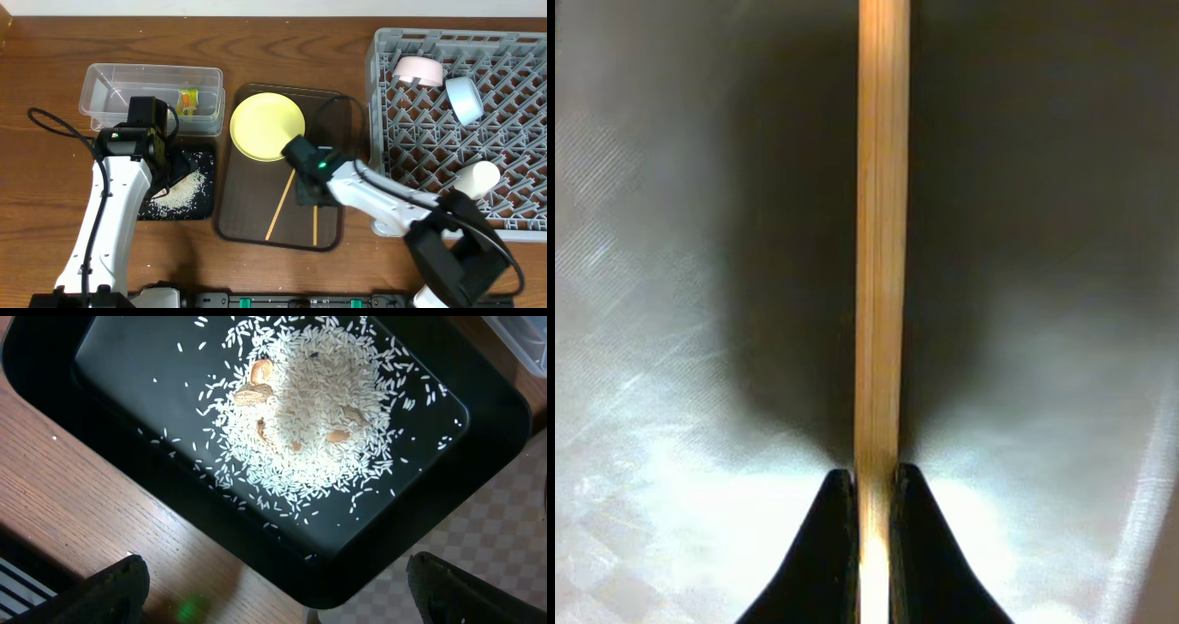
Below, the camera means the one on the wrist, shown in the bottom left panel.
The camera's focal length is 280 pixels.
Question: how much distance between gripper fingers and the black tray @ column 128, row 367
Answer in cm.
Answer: 18.1 cm.

